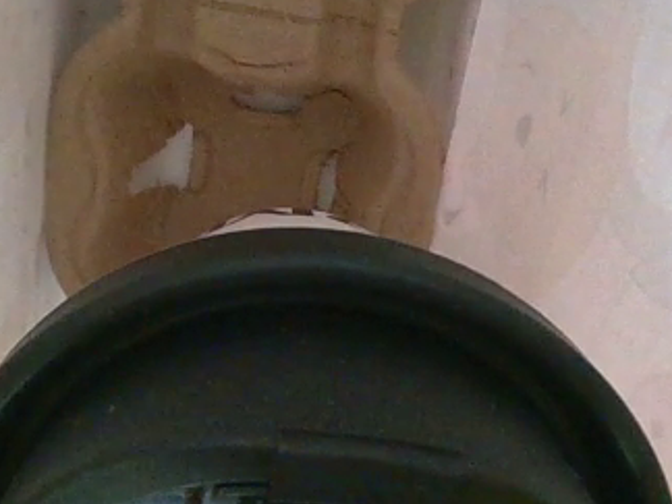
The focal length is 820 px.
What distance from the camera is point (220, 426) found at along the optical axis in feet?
0.23

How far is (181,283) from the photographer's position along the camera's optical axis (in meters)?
0.08

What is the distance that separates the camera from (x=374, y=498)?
0.221 feet

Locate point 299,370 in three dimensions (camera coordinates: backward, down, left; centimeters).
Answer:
(-7.6, 1.1, 0.3)

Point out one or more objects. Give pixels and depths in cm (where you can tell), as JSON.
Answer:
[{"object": "takeout coffee", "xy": [293, 459], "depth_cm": 6.6}, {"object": "brown cardboard cup carrier", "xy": [252, 65]}]

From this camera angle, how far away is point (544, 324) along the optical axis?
84 millimetres

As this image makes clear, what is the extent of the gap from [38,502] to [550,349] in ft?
0.17

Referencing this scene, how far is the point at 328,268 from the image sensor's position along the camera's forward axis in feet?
0.27

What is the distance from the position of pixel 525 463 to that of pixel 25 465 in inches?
1.89

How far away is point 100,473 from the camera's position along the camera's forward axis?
68mm

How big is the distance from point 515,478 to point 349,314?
0.02 metres

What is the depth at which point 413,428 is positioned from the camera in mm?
71

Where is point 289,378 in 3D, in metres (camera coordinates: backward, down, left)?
(-0.075, 0.012, 0.004)

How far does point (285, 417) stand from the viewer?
0.07 metres
